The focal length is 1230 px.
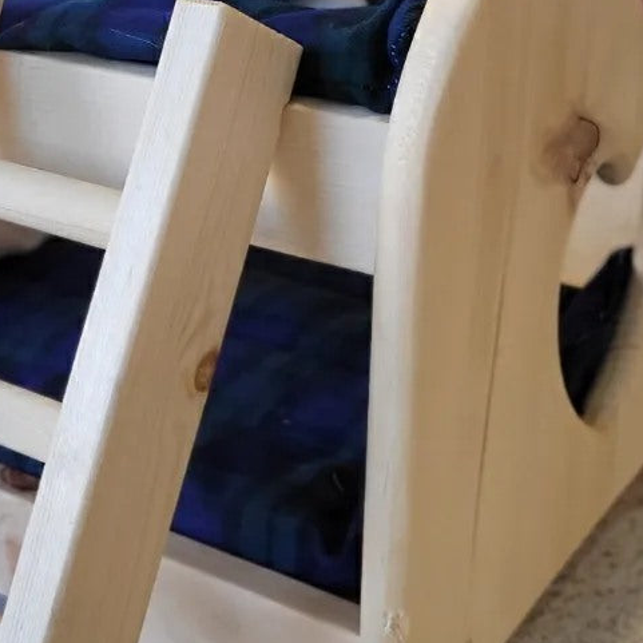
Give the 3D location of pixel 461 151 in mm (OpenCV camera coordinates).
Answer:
(72, -88, 634)

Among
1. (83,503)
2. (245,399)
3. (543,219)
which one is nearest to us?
(83,503)

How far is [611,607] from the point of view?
1089 millimetres

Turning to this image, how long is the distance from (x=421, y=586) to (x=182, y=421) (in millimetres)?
169

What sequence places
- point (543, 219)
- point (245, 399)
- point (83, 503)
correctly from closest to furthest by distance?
point (83, 503) < point (543, 219) < point (245, 399)

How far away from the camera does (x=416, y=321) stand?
0.65 meters

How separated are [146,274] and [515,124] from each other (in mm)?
219

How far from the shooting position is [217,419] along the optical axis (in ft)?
2.99

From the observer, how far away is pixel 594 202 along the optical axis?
1595mm

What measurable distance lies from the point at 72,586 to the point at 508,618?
36 cm

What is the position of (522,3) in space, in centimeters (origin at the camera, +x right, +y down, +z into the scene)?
(11, -17, 65)

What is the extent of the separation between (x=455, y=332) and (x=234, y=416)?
277mm

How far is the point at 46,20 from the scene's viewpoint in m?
0.74

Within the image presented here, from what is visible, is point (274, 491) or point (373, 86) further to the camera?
point (274, 491)

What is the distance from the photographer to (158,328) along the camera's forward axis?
25.5 inches

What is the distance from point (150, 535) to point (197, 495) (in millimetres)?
155

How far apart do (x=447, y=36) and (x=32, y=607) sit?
36 cm

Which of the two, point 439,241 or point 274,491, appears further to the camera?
point 274,491

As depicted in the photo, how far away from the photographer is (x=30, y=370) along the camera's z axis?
0.94 metres

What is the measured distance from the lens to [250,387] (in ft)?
3.13

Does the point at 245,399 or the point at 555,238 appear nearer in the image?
the point at 555,238

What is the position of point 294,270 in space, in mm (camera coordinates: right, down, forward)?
(-25, -48, 1151)

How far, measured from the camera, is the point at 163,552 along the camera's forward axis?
808 mm
